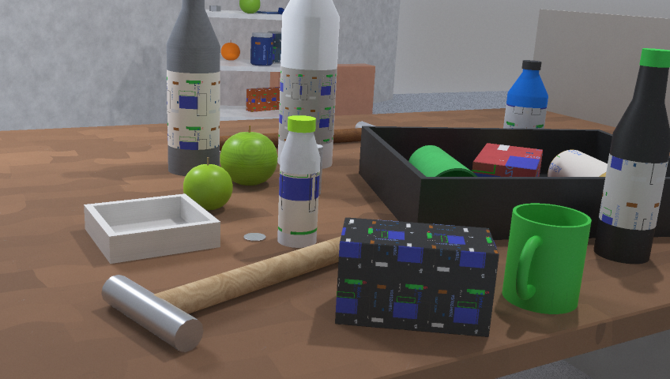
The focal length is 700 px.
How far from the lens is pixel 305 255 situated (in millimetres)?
686

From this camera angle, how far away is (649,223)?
76.3 cm

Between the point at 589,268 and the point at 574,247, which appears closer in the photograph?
the point at 574,247

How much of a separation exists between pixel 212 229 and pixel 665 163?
48.9cm

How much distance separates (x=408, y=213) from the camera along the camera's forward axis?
836 mm

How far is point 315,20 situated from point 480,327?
594 millimetres

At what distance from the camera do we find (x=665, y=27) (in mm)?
1478

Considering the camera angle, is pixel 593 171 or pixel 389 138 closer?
pixel 593 171

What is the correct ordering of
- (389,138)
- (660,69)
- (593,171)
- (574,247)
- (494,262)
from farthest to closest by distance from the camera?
(389,138) > (593,171) > (660,69) > (574,247) > (494,262)

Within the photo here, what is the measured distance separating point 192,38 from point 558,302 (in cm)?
60.9

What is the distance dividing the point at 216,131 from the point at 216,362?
1.809 feet

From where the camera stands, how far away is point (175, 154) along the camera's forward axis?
1.02 m

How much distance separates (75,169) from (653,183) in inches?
30.45

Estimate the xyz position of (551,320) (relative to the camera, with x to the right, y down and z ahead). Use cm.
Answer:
(19.5, 11.7, 62.9)

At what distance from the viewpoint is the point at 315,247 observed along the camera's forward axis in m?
0.70

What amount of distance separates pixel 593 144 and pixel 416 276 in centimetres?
68.0

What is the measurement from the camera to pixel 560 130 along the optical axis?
3.689 feet

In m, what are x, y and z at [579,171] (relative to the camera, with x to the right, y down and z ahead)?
(0.329, -0.024, 0.942)

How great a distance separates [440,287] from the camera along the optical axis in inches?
22.89

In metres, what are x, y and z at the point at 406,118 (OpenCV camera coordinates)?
(0.161, -0.159, 1.575)

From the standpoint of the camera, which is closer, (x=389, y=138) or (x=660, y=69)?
(x=660, y=69)

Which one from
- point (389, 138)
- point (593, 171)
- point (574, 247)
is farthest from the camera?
point (389, 138)

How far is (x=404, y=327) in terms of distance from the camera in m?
0.59
